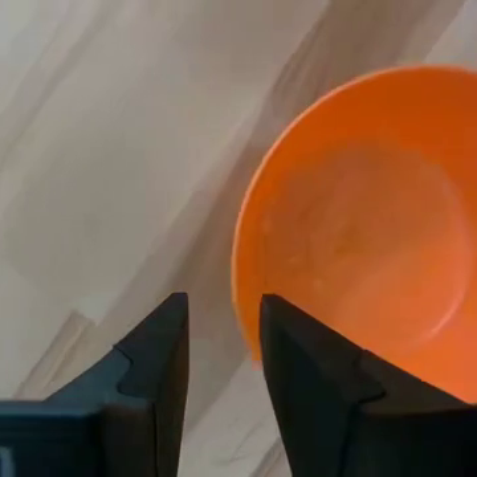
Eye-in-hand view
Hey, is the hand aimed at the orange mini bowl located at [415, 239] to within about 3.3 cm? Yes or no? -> No
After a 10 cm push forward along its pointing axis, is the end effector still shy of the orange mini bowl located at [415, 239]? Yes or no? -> No
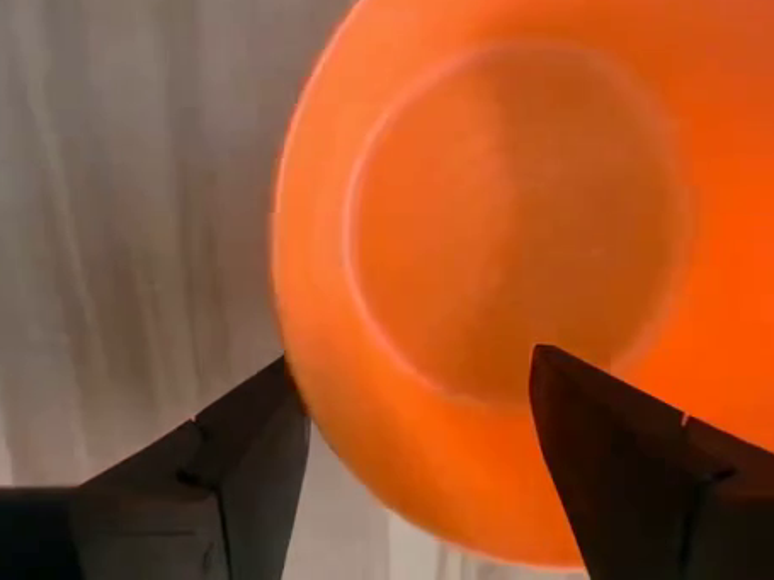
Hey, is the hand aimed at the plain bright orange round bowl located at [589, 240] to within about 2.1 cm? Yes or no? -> No
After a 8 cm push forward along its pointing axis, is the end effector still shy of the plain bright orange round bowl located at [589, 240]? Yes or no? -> No
